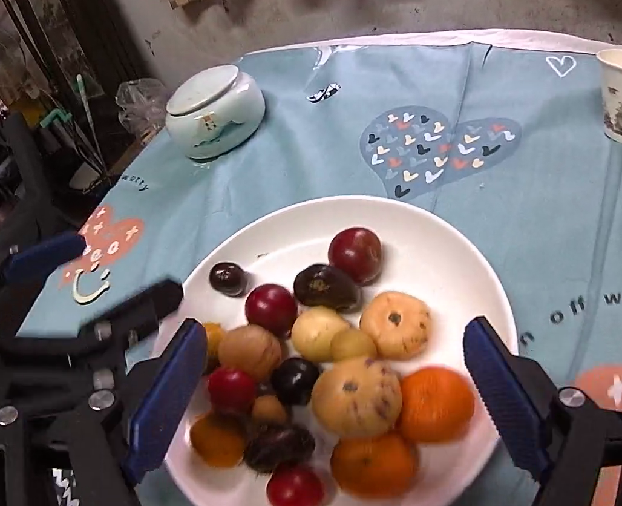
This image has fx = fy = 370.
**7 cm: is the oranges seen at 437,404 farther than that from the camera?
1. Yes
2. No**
1

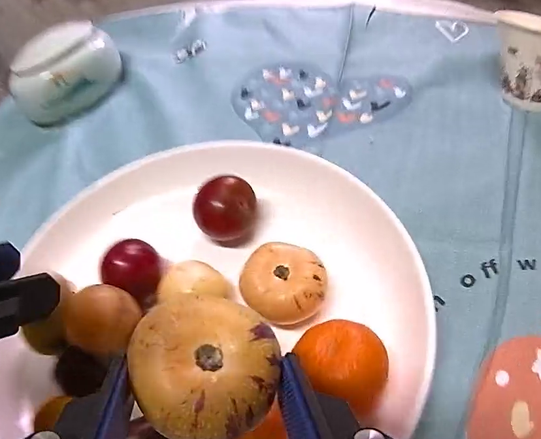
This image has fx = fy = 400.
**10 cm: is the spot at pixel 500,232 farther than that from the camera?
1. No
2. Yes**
2

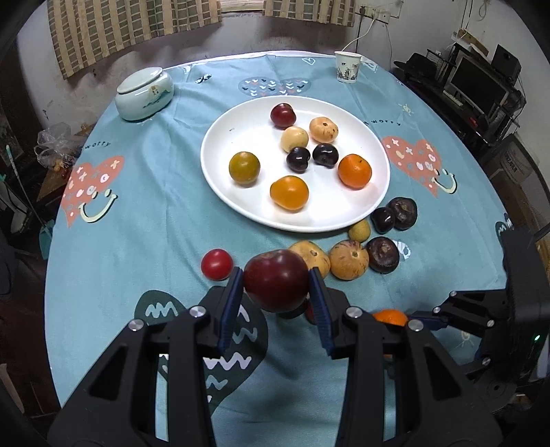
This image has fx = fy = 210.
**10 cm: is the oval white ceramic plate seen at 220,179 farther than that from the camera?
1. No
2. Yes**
2

